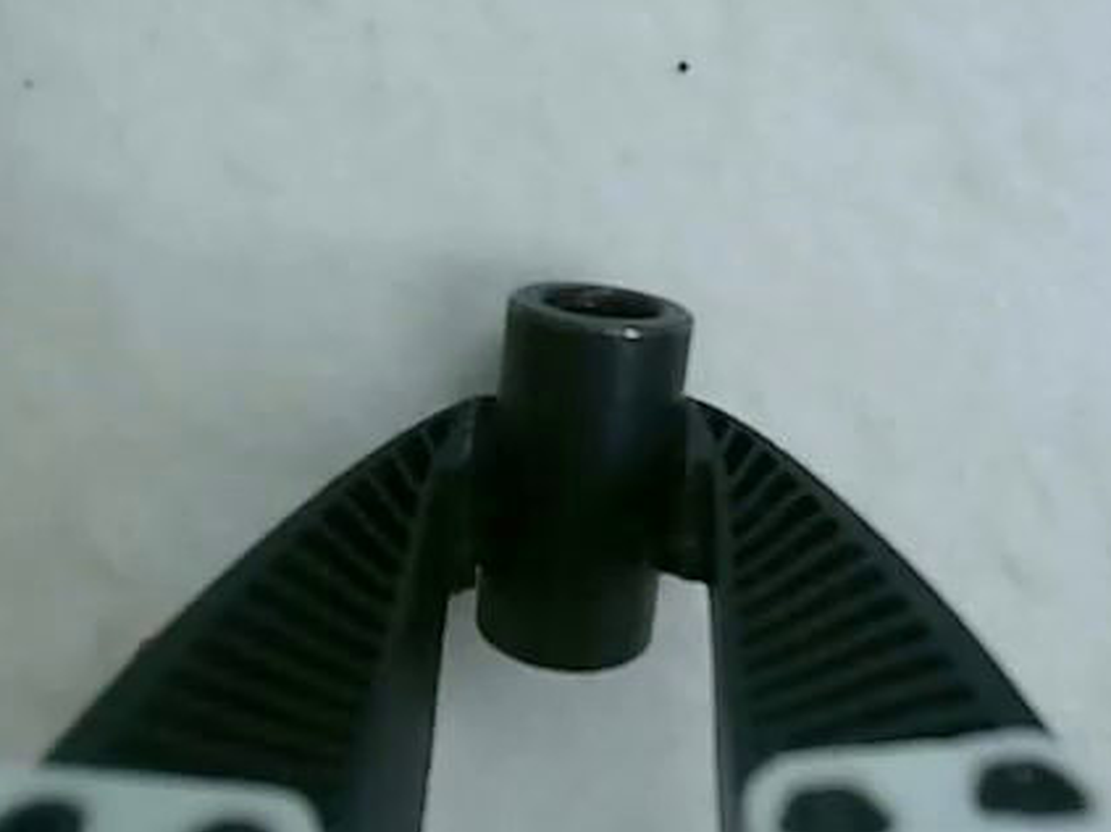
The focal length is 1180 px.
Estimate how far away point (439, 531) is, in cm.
11.0
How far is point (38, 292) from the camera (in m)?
0.122
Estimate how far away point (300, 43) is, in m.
0.123
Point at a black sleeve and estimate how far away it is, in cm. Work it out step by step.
Position in the image: (589, 505)
Edge pixels: (560, 667), (608, 287)
Apparent size = √((608 - 560)² + (667 - 287)²) = 383 px
Actual size ≈ 3.9 cm
Distance = focal length × actual size / apparent size = 1180 × 3.9 / 383 = 12.0 cm
